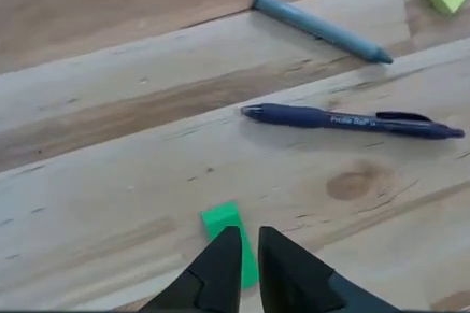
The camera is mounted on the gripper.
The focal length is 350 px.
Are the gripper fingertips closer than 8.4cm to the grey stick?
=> No
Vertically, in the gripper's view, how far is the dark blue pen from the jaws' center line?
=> 2.1cm up
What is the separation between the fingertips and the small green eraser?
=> Approx. 8.7cm
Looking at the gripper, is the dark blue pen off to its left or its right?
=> Right
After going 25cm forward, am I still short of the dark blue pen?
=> No
